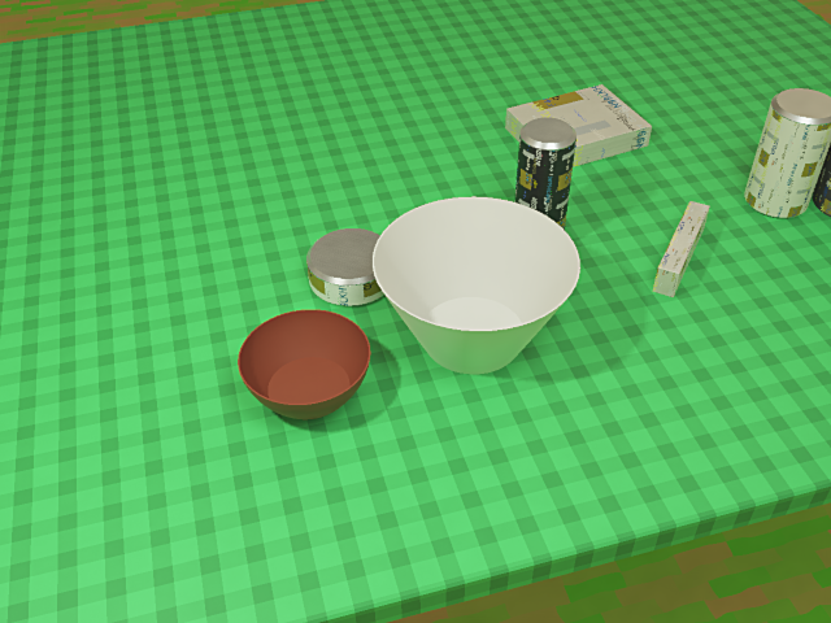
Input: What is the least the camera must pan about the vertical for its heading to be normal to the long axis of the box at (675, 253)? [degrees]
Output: around 63°
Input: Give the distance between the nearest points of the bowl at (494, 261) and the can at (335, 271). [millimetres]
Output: around 37 mm
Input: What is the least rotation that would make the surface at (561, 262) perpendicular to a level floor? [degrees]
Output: around 23°
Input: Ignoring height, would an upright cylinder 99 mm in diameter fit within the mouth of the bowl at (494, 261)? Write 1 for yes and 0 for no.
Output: 1
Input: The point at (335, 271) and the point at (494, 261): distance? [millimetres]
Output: around 150 mm
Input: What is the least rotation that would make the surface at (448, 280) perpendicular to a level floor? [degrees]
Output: around 25°
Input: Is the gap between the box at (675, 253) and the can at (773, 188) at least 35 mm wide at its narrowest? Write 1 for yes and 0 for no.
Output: 1
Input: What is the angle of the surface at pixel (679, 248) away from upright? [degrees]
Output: around 90°
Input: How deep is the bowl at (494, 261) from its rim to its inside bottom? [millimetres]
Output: around 88 mm
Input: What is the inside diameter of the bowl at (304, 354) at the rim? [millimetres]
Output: around 108 mm
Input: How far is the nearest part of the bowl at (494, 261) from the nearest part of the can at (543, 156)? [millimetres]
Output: around 44 mm
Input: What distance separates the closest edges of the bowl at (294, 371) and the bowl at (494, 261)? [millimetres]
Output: around 33 mm
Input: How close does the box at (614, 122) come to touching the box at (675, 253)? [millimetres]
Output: around 141 mm
